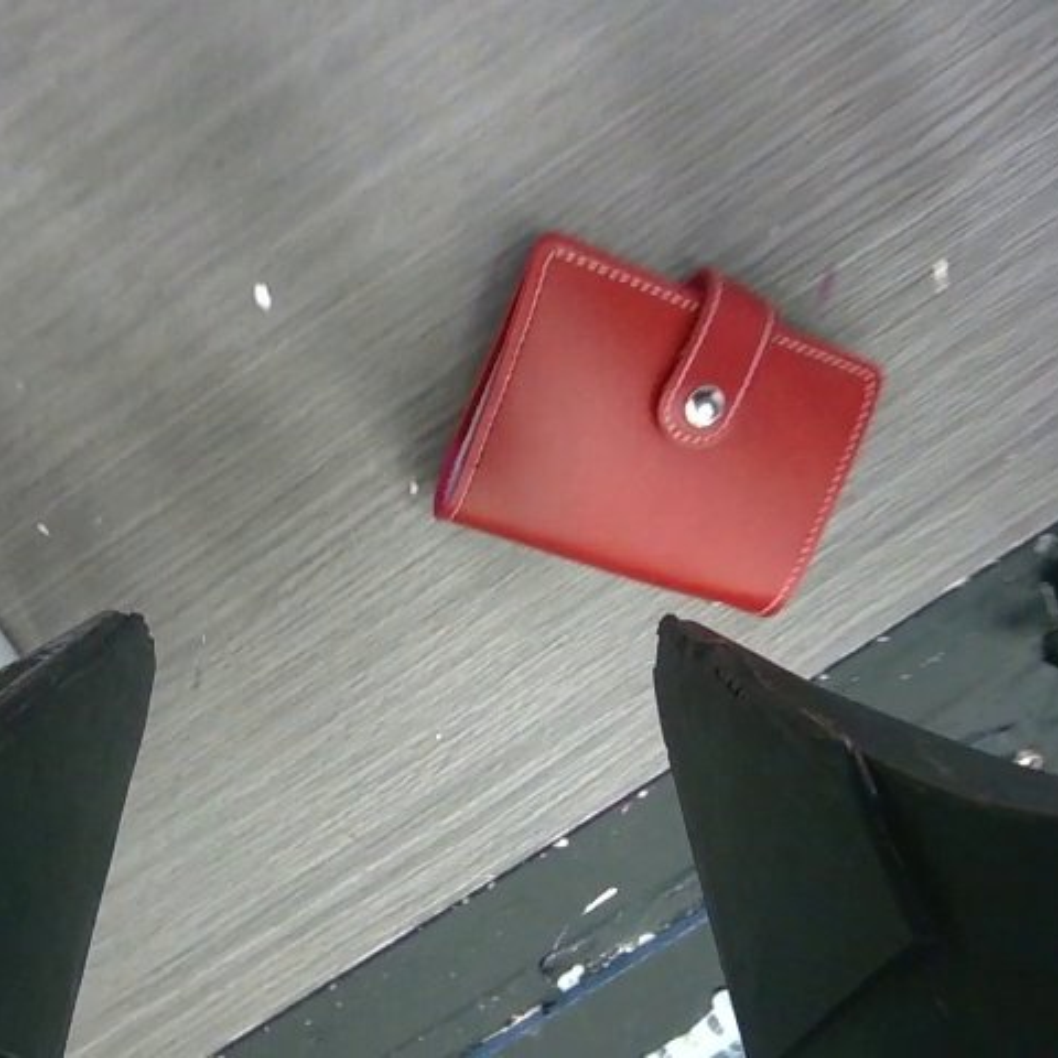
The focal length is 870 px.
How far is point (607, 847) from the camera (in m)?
0.284
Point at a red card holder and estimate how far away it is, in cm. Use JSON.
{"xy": [655, 435], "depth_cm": 21.6}
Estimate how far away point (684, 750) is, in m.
0.134
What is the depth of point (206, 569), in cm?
22.8
